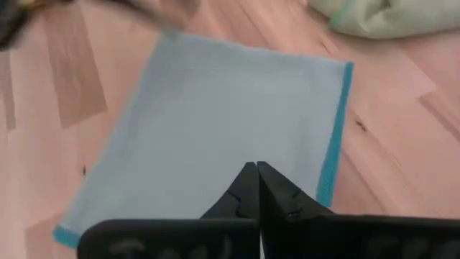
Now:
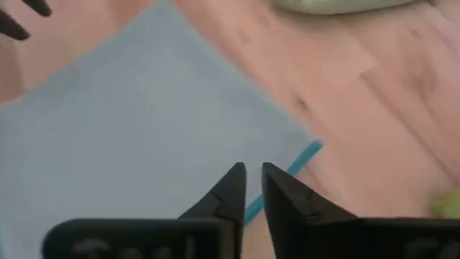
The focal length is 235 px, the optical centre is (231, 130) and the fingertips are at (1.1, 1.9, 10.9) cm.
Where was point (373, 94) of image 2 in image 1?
[432, 118]
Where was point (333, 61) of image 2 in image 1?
[391, 84]
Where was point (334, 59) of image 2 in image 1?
[391, 82]
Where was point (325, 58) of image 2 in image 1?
[382, 81]
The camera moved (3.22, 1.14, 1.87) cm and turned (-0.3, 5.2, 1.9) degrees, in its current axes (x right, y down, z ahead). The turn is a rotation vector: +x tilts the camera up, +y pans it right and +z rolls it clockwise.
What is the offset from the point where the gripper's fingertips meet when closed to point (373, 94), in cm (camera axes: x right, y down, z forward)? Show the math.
Same point in image 1: (432, 118)
Lens distortion: small
Corrected for the turn = (432, 118) rotated by (0.3, -5.2, -1.9) degrees = (397, 112)
Parallax in x = 397 − 373 = 24 px
Pixels from centre = 397 − 231 = 166 px
Depth = (focal length × move right − pixels from centre × move ahead) / parallax = (235 × 3.22 − 166 × 1.87) / 24 = (756.7 − 310.42) / 24 = 446.28 / 24 = 18.6 cm
Right of the camera ≈ 11.4 cm
Down from the camera ≈ -2.9 cm
Offset = (right, down, depth) − fingertips = (11.4, -2.9, 18.6) − (1.1, 1.9, 10.9) = (10.3, -4.8, 7.7) cm
Would the fingertips close on that exact spot? no
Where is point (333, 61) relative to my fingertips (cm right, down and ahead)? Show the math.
Same point in image 1: (391, 84)
Lens distortion: small
Corrected for the turn = (391, 84) rotated by (0.3, -5.2, -1.9) degrees = (360, 81)
Parallax in x = 360 − 333 = 27 px
Pixels from centre = 360 − 231 = 129 px
Depth = (focal length × move right − pixels from centre × move ahead) / parallax = (235 × 3.22 − 129 × 1.87) / 27 = (756.7 − 241.23) / 27 = 515.47 / 27 = 19.1 cm
Right of the camera = (x − centre x) × depth / focal length = (333 − 231) × 19.1 / 235 = 8.3 cm
Down from the camera = (y − centre y) × depth / focal length = (61 − 130) × 19.1 / 235 = -5.6 cm
Offset = (right, down, depth) − fingertips = (8.3, -5.6, 19.1) − (1.1, 1.9, 10.9) = (7.2, -7.5, 8.2) cm
Would the fingertips close on that exact spot? no
